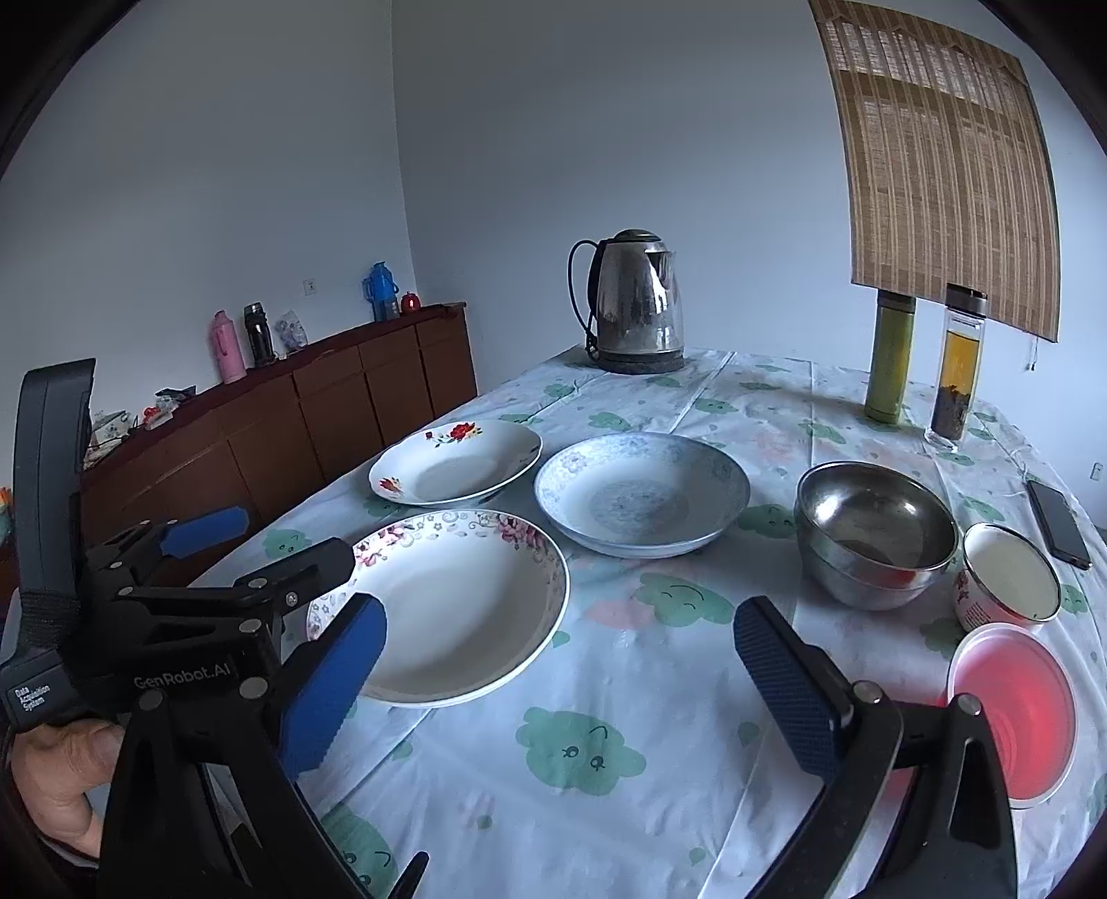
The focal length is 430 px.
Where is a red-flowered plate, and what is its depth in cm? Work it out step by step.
Location: (457, 462)
Endpoints: (369, 482), (542, 444)
Span in pixels = sqrt((542 - 369)**2 + (482 - 444)**2) = 177 px
Actual span ~ 17.7 cm
Distance from the camera = focal length * actual span / span in pixels = 430 * 17.7 / 177 = 43.0 cm
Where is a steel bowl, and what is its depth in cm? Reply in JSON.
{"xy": [876, 533], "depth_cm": 25.1}
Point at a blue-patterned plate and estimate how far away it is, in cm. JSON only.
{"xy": [641, 495], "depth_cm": 36.7}
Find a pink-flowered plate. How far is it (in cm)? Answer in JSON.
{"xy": [457, 609], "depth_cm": 26.9}
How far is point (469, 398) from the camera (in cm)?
268.9
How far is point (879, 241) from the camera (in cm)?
119.3
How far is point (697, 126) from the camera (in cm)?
131.1
